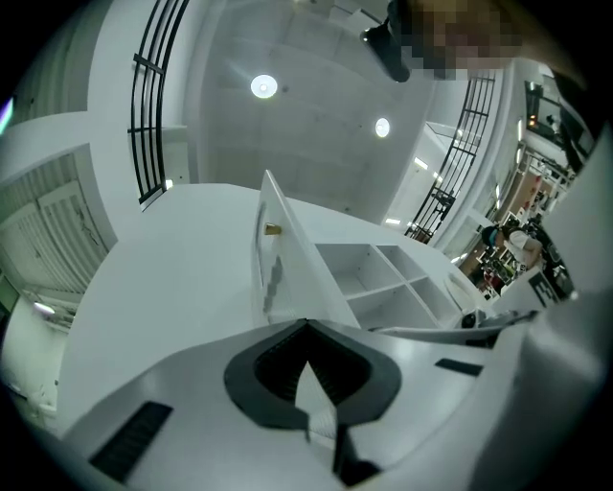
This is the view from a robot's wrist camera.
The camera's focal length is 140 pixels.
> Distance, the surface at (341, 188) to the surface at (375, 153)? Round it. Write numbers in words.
one hundred seventy-one centimetres
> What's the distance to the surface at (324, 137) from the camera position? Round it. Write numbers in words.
three hundred seventy-seven centimetres
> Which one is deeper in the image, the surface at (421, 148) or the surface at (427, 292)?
the surface at (421, 148)
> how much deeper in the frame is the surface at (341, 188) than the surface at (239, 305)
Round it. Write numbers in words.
four hundred thirty-five centimetres
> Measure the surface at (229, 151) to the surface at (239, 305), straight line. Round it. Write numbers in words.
four hundred thirty-nine centimetres
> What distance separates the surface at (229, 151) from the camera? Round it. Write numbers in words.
three hundred thirty-one centimetres
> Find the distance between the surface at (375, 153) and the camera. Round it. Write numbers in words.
four hundred fifteen centimetres
